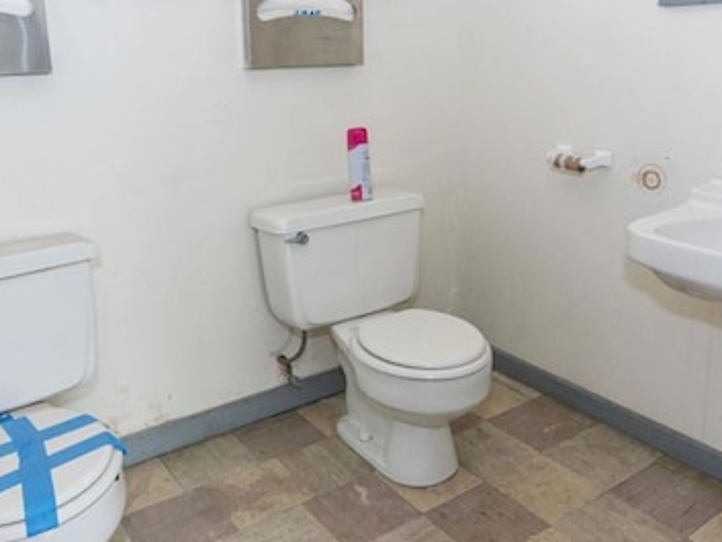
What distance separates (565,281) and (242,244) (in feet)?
3.26

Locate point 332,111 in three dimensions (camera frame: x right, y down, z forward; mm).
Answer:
(-86, -493, 2147)

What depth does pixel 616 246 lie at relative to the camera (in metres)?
1.99

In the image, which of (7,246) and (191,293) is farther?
(191,293)

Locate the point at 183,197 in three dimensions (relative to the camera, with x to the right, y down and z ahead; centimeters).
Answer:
(-48, -21, 198)

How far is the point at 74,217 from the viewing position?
1.85 m

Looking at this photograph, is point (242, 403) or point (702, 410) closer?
point (702, 410)

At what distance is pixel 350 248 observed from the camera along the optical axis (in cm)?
205

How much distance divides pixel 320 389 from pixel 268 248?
61 cm

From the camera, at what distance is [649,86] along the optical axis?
5.81ft

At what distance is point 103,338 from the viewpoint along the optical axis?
1.98 meters

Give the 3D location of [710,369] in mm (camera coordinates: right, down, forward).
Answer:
(930, 259, 1837)

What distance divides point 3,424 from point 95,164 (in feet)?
2.08

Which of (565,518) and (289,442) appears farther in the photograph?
(289,442)

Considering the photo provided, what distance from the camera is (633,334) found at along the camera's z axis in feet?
6.60

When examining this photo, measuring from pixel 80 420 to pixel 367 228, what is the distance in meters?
0.88

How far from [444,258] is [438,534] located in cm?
105

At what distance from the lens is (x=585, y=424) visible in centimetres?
220

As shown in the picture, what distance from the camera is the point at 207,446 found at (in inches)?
87.0

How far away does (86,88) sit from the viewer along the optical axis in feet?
5.83

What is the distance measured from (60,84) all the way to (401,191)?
3.32 ft
